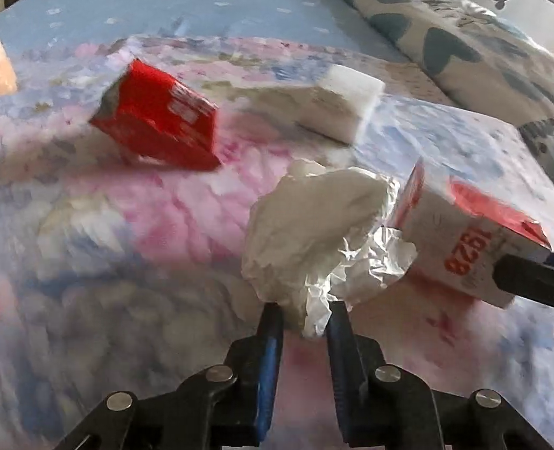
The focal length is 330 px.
Looking at the crumpled white tissue paper at (317, 229) and the smaller red cardboard box at (158, 124), what sits nearer the lens is the crumpled white tissue paper.
Looking through the camera, the pink-and-blue floral quilt at (47, 251) is about 14.5 cm away.
Along the camera's viewing axis, the spot at (33, 119) is 20.3 cm out.
From the viewpoint of this photo, the spot at (424, 334) is 15.1 cm away.
Looking through the camera, the spot at (315, 421) is about 11.9 cm away.
